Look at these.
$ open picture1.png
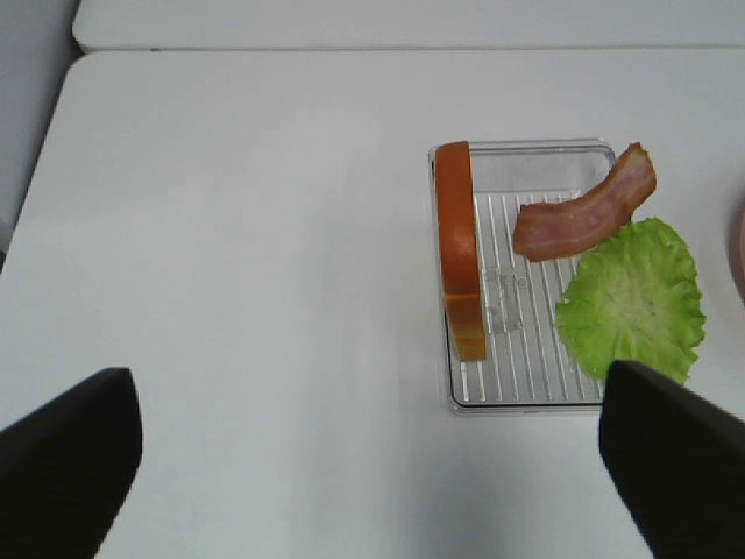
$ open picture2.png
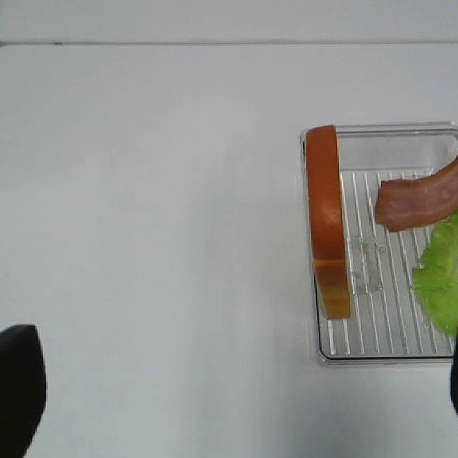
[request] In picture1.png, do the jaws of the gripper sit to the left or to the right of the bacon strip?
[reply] left
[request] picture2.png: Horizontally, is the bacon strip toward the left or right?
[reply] right
